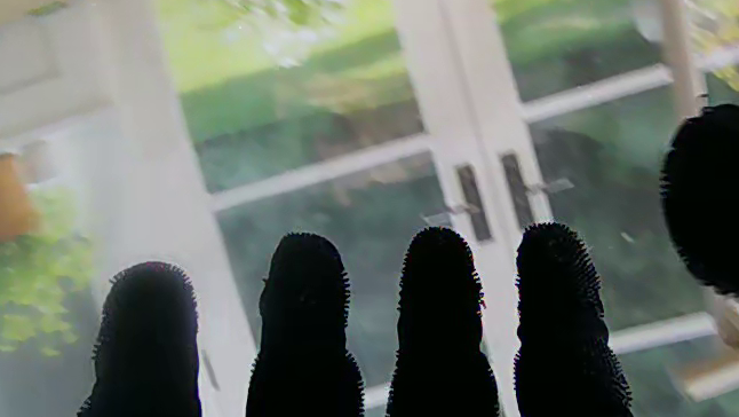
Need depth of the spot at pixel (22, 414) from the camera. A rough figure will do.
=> 65 centimeters.
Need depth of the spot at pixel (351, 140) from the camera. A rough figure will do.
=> 58 centimeters.
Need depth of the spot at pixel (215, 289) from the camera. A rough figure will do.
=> 61 centimeters.
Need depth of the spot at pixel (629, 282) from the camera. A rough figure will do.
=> 53 centimeters.
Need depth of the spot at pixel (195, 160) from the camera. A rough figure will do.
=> 60 centimeters.
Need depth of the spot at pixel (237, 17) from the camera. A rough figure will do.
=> 58 centimeters.
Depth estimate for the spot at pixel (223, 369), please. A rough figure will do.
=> 61 centimeters.
